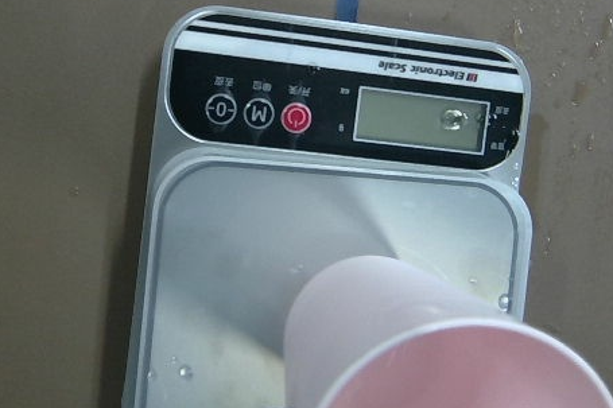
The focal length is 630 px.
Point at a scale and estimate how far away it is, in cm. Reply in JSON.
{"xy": [318, 143], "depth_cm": 24.3}
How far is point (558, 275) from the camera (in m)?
0.280
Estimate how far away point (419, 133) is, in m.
0.248
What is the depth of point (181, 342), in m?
0.227
